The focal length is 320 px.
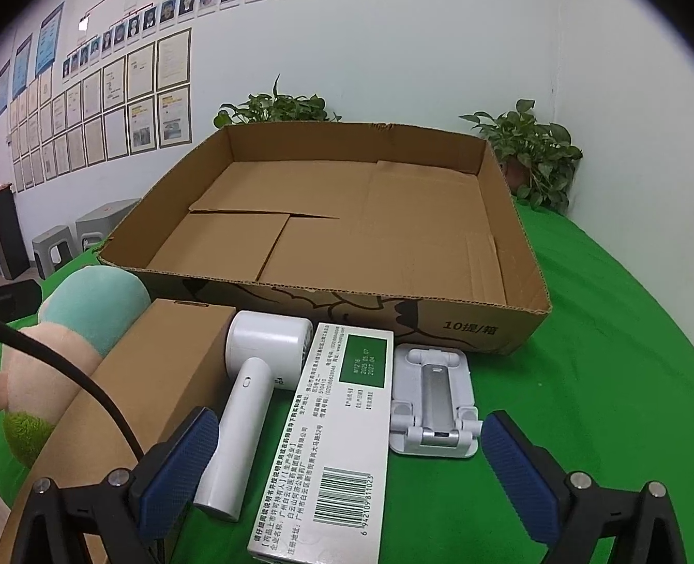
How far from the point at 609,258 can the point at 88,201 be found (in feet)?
8.700

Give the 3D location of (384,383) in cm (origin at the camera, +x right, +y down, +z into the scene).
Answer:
(2.4, 6.4, 19.3)

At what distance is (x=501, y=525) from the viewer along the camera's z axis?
135 millimetres

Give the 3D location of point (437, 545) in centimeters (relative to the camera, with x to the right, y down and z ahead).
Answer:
(5.3, 14.9, 13.0)

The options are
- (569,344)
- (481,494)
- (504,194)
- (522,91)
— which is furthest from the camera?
(522,91)

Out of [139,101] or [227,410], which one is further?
[139,101]

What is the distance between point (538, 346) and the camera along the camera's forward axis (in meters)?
0.285

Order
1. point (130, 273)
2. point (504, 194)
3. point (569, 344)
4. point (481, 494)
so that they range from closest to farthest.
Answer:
point (481, 494)
point (130, 273)
point (569, 344)
point (504, 194)

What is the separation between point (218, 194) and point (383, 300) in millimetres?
340

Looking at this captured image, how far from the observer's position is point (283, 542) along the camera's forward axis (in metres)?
0.107

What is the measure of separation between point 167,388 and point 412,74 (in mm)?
1265

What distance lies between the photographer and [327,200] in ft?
1.366

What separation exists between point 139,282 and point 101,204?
2.022m

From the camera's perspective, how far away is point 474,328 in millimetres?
233

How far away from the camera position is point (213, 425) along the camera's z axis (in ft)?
0.310

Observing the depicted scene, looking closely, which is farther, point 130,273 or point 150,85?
point 150,85

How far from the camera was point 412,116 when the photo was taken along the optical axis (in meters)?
1.099

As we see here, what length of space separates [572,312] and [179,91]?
5.616ft

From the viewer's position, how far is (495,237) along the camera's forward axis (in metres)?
0.360

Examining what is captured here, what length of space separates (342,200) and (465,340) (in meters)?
0.253

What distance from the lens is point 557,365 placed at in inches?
10.25

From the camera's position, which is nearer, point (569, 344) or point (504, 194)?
point (569, 344)

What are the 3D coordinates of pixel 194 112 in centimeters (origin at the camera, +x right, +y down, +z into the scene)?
(-72.2, -83.1, 123.8)
